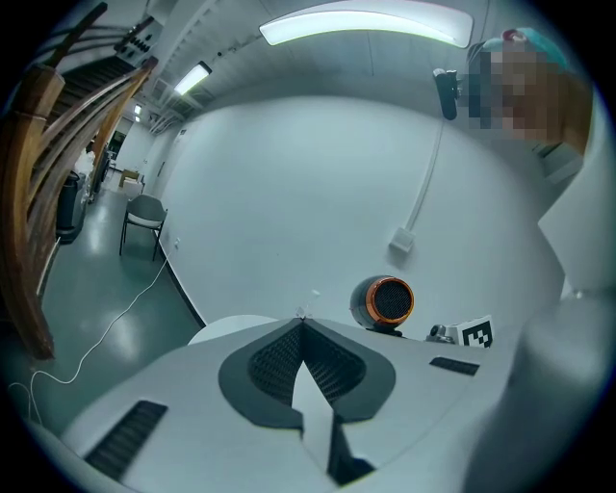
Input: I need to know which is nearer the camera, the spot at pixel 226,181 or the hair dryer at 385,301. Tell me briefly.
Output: The hair dryer at 385,301 is closest.
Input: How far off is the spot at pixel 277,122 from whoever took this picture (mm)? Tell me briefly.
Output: I'd estimate 959 millimeters.
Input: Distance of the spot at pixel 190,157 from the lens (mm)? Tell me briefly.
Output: Around 1517 millimeters.
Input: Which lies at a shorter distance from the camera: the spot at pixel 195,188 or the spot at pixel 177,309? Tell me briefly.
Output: The spot at pixel 177,309, by the look of it.
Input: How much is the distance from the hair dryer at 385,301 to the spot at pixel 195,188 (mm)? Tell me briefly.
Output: 1865 millimeters or so.
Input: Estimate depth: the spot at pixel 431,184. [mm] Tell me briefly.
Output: Looks like 559 millimeters.
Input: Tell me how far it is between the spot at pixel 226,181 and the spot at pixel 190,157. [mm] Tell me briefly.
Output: Estimated: 1273 millimeters.
